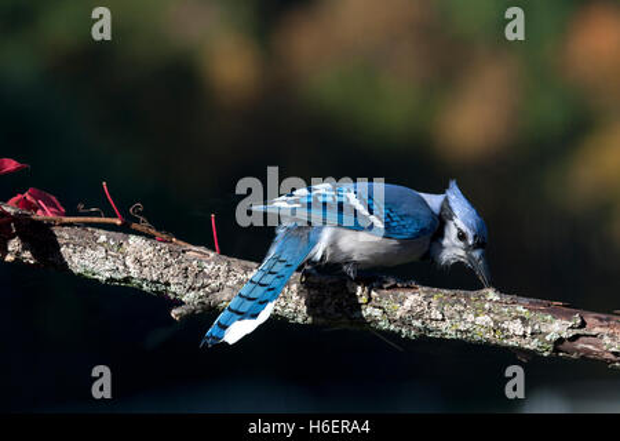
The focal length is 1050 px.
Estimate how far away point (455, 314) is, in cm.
72.0
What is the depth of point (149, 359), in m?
1.015
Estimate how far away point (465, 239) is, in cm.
81.8
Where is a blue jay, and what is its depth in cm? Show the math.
Pixel: (354, 241)
Edge pixels: (205, 335), (470, 206)
Span in pixels = sqrt((470 - 205)^2 + (335 - 206)^2) = 295 px
Actual span: about 22.5 cm
Distance from the camera = focal length * actual span / span in pixels = 1050 * 22.5 / 295 = 80.1 cm
